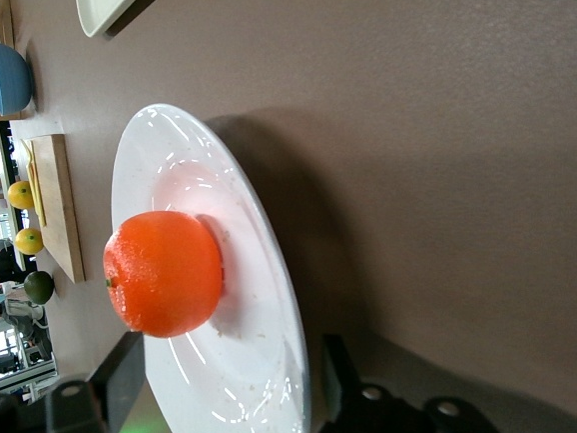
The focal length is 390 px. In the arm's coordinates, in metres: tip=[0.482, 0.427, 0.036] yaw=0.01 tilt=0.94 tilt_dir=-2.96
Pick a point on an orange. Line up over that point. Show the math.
Orange: pixel (161, 261)
Where the gripper would land: (306, 318)
Gap right in the picture ≈ -0.054 m
Gap up in the picture ≈ 0.025 m
Picture right, in the arm's axes = (cos(yaw), sin(yaw)) = (cos(0.01), sin(0.01)) = (1.000, 0.010)
Picture up, in the arm's axes = (-sin(yaw), cos(yaw)) = (-0.010, 1.000)
Move = gap right · picture right + gap up · picture up = -0.054 · (1.000, 0.010) + 0.025 · (-0.010, 1.000) = (-0.054, 0.024) m
Goal = tip + move = (0.482, 0.427) + (-0.054, 0.024) = (0.428, 0.451) m
Length of the move = √((-0.054)² + 0.024²) = 0.059 m
Lined up before the move (within 0.02 m)? 0.059 ≥ 0.02, so no
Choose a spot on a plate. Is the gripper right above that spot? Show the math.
Plate: pixel (230, 379)
Where the gripper would land: (306, 318)
Gap right in the picture ≈ -0.056 m
Gap up in the picture ≈ -0.065 m
Picture right, in the arm's axes = (cos(yaw), sin(yaw)) = (cos(0.01), sin(0.01)) = (1.000, 0.010)
Picture up, in the arm's axes = (-sin(yaw), cos(yaw)) = (-0.010, 1.000)
Move = gap right · picture right + gap up · picture up = -0.056 · (1.000, 0.010) + (-0.065) · (-0.010, 1.000) = (-0.055, -0.066) m
Goal = tip + move = (0.482, 0.427) + (-0.055, -0.066) = (0.427, 0.361) m
Length of the move = √((-0.055)² + (-0.066)²) = 0.086 m
Lined up (within 0.02 m)? 0.086 ≥ 0.02, so no
